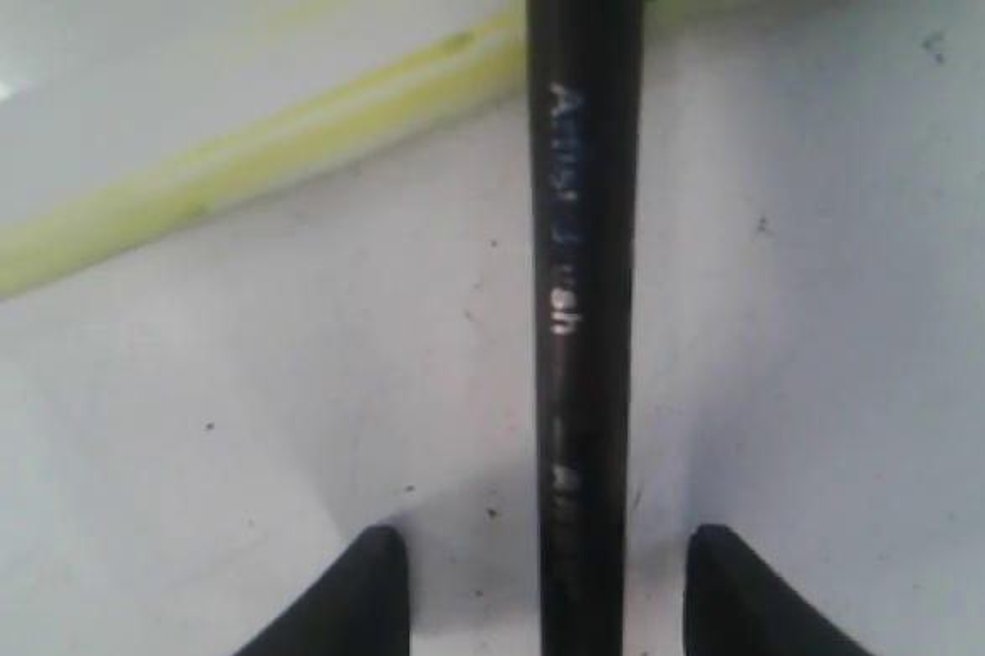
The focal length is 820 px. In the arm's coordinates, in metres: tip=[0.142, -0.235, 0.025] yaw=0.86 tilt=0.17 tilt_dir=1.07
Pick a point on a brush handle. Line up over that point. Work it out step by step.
Brush handle: at (583, 41)
Going straight down, the gripper lands at: (546, 585)
Error right in the image: about 0.000 m
Error up in the image: about 0.072 m
Image right, in the arm's axes = (cos(yaw), sin(yaw)) = (cos(0.86), sin(0.86)) = (0.652, 0.758)
Image up, in the arm's axes = (-sin(yaw), cos(yaw)) = (-0.758, 0.652)
Move = error right * image right + error up * image up = 0.000 * (0.652, 0.758) + 0.072 * (-0.758, 0.652) = (-0.055, 0.047) m
Target = tip + move = (0.142, -0.235) + (-0.055, 0.047) = (0.087, -0.188) m
Length of the move = sqrt((-0.055)^2 + 0.047^2) = 0.072 m
Lined up before moving (within 0.02 m)? 0.072 >= 0.02, so no
